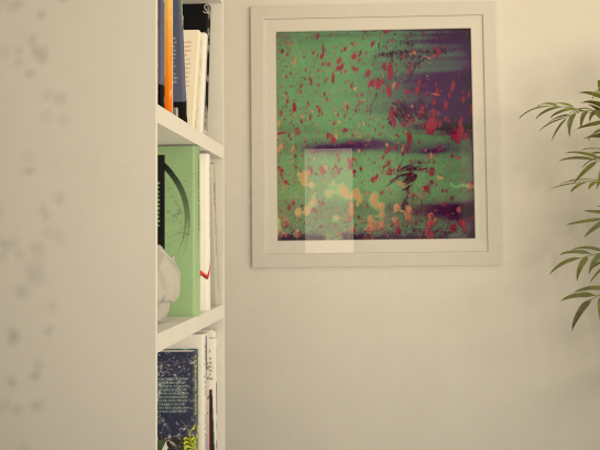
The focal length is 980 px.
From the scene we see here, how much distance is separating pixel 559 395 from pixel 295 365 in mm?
866

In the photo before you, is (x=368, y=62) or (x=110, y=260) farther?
(x=368, y=62)

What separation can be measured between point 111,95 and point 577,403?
218cm

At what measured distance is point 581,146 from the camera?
3.18 meters

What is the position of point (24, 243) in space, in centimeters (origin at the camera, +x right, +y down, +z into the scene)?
(-42, 3, 153)

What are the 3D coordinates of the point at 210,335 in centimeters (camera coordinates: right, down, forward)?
(-19, 24, 213)

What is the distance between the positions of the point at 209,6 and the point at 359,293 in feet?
4.36

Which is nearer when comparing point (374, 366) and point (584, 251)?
point (584, 251)

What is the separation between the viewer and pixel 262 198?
324cm

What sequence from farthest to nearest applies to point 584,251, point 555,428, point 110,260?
point 555,428 → point 584,251 → point 110,260

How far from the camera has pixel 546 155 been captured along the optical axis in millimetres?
3193

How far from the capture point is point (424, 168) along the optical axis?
126 inches

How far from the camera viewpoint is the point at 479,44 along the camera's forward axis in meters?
3.20

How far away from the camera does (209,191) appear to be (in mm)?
2029

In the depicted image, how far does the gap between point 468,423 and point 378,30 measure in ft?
4.35

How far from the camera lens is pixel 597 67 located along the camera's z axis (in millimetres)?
3183

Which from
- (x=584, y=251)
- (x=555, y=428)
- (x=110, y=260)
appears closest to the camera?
(x=110, y=260)

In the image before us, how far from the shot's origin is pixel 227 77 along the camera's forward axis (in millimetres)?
3272

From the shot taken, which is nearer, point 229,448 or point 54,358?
point 54,358

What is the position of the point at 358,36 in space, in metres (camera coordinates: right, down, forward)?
(0.19, -0.63, 3.23)

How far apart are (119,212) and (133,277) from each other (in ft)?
0.34

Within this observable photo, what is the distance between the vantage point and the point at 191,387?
6.31 feet

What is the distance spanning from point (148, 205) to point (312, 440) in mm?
1893
